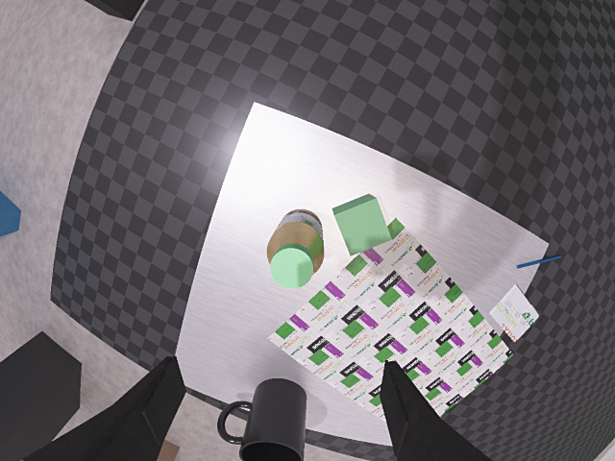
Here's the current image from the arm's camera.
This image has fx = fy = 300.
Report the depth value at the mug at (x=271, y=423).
roughly 0.292m
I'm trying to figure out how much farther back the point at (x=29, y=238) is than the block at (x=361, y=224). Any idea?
roughly 0.937m
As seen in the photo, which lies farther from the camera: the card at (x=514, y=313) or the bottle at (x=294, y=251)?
the card
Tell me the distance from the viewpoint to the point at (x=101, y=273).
roughly 0.349m
